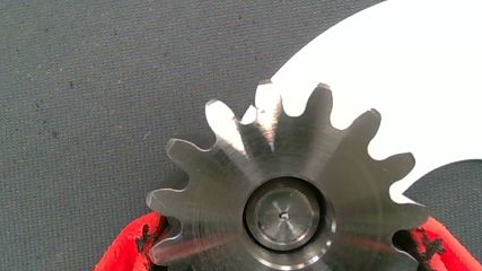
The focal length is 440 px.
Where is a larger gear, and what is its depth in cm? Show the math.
Location: (286, 226)
Endpoints: (171, 227), (423, 211)
Size in the image = sqrt((423 - 171)^2 + (227 - 211)^2) = 253 px
Actual size: about 4.5 cm
Distance = focal length * actual size / size in the image = 440 * 4.5 / 253 = 7.8 cm
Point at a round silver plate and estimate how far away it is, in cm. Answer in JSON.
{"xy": [462, 72], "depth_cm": 10.7}
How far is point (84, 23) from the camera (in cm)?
11.4
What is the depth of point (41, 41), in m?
0.114
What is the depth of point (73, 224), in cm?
11.3
